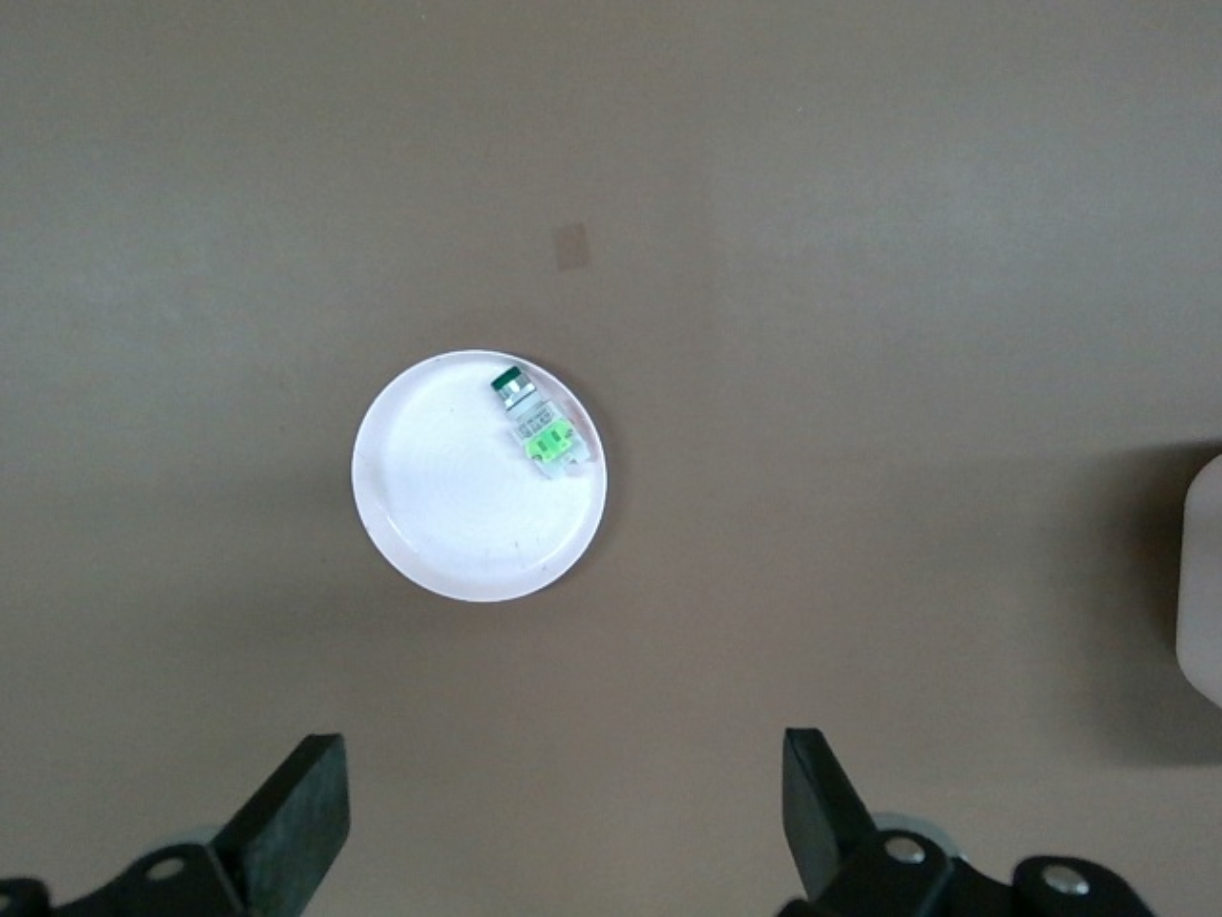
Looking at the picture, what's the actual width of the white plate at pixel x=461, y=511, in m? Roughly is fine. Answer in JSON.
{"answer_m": 0.19}

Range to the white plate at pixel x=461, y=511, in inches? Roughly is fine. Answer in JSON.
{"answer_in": 22}

